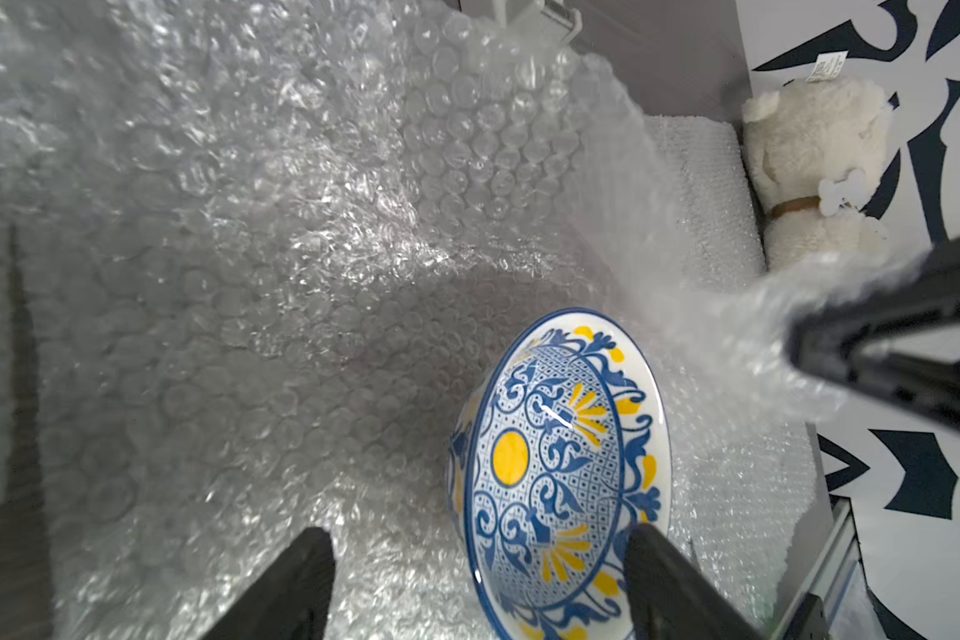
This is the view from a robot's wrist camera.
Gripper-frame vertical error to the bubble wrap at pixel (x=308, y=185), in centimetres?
5.8 up

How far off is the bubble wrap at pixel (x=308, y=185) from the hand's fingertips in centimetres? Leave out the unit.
13.0

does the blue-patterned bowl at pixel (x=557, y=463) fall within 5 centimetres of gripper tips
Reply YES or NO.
NO

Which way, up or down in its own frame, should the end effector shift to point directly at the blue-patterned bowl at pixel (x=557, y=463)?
down

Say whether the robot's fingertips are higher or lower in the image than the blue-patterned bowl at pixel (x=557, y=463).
lower

